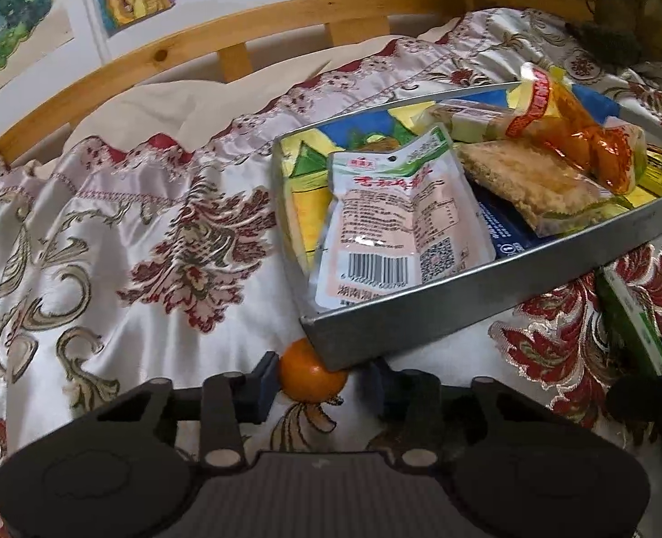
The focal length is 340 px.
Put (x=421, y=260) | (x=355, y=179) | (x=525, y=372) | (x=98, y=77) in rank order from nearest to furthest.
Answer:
1. (x=525, y=372)
2. (x=421, y=260)
3. (x=355, y=179)
4. (x=98, y=77)

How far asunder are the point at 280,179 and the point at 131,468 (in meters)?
0.228

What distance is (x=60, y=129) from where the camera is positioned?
14.20 inches

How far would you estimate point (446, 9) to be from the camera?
496 mm

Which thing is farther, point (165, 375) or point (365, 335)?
point (165, 375)

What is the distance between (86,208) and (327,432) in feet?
1.068

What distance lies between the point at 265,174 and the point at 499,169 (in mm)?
213

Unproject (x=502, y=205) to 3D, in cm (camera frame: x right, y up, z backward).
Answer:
(9.8, 3.7, -17.2)

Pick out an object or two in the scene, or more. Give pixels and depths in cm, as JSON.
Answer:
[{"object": "grey metal tray", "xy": [478, 282], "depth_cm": 11.9}, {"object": "pink pouch", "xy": [392, 219], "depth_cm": 18.7}, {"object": "small orange fruit", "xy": [312, 375], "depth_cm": 13.8}, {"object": "wooden bed rail", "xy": [183, 42], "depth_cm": 38.6}, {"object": "bedspread", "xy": [116, 259], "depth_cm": 25.2}, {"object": "orange jelly pack", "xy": [568, 124], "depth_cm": 17.5}]

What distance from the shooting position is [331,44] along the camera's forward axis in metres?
0.475

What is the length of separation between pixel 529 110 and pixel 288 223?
183 mm

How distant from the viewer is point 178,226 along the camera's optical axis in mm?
255

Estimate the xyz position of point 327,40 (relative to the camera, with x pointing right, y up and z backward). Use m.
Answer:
(-0.003, 0.386, -0.470)

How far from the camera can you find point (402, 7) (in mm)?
472

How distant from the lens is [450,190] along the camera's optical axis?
0.178 meters

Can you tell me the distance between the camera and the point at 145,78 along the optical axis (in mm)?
387

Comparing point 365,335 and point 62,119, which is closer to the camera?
point 365,335

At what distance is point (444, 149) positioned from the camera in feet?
0.674
